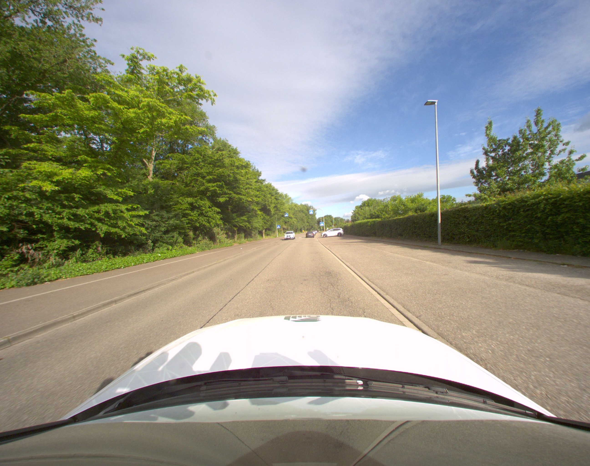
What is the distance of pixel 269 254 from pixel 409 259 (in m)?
8.30

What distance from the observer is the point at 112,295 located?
5865mm

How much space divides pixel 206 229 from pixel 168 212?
539cm

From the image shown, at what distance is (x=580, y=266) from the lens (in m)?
5.70

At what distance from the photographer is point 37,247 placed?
8956 millimetres

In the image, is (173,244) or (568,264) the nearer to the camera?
(568,264)

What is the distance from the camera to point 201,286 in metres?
6.49

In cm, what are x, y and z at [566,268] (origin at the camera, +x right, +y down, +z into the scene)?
(678, 92, 559)

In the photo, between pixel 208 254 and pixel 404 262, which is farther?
pixel 208 254

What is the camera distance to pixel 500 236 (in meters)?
9.82

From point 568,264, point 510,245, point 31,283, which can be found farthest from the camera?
point 510,245

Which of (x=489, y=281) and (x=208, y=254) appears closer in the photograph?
(x=489, y=281)

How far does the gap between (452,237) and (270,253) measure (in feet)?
37.5

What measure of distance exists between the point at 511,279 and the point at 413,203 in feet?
57.8

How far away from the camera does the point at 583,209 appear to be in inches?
273

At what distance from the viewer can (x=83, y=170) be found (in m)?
9.67

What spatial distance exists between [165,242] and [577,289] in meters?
20.1

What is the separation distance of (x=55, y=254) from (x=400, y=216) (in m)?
23.1

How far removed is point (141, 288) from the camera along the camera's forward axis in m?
6.61

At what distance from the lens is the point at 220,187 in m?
22.1

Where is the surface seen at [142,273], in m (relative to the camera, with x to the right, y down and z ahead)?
(-6.32, 1.65, 8.89)

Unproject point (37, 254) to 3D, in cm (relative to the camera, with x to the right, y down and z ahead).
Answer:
(-1074, 94, 908)

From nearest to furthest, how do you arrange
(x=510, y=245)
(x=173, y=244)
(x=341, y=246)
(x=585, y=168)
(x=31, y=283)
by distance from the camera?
1. (x=31, y=283)
2. (x=510, y=245)
3. (x=585, y=168)
4. (x=341, y=246)
5. (x=173, y=244)
